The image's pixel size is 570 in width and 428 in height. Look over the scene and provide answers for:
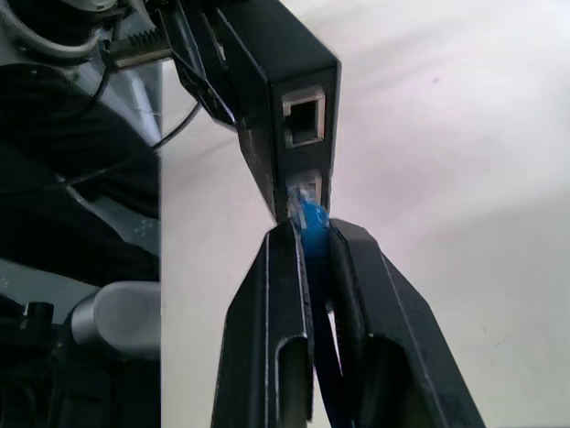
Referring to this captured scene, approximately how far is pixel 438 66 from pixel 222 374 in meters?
0.296

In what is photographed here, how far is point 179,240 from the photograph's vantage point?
0.272 metres

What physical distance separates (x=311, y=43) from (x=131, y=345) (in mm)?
397

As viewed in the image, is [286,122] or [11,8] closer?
[286,122]

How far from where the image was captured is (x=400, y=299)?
0.065 metres

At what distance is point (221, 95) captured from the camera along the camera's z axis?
102mm

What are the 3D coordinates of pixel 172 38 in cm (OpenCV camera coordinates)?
(-3.6, -5.6, 11.3)

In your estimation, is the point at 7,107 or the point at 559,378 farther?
the point at 7,107

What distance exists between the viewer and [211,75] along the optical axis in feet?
0.335

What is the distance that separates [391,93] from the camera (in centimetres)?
28.4

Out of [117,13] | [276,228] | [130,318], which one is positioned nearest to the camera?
[276,228]

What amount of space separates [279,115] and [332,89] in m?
0.014

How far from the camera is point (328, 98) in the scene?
0.088 metres

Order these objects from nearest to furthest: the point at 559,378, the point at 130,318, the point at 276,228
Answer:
the point at 276,228 < the point at 559,378 < the point at 130,318

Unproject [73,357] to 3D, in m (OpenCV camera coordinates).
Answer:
(-0.215, 0.146, 0.362)

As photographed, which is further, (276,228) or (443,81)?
(443,81)

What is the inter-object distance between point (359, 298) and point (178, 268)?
0.212 m

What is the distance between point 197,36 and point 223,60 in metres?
0.012

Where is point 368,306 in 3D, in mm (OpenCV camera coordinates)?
(14, 16, 62)

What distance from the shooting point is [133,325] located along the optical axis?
40.6cm

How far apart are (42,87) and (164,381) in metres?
0.214

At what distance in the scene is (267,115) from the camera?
0.288 feet

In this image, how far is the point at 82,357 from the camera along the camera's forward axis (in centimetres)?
36.7
